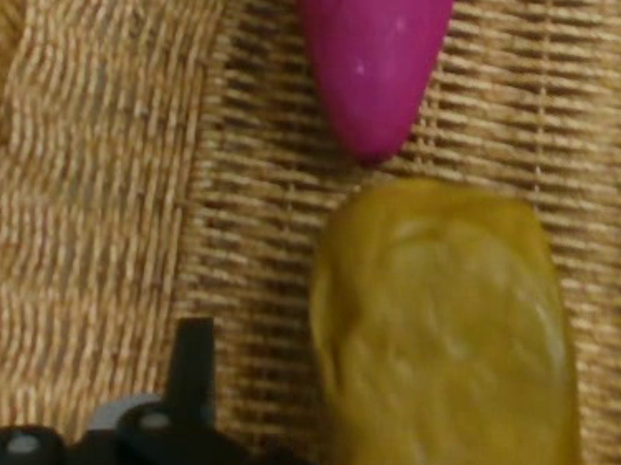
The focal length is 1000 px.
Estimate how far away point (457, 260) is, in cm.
20.7
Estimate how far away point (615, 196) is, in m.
0.26
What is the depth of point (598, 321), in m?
0.25
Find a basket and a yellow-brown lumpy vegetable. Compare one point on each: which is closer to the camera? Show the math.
Basket: at (128, 167), depth ≈ 26.1 cm
Yellow-brown lumpy vegetable: at (441, 326), depth ≈ 20.3 cm
Comparison: 20.3 < 26.1
Closer to the camera: yellow-brown lumpy vegetable
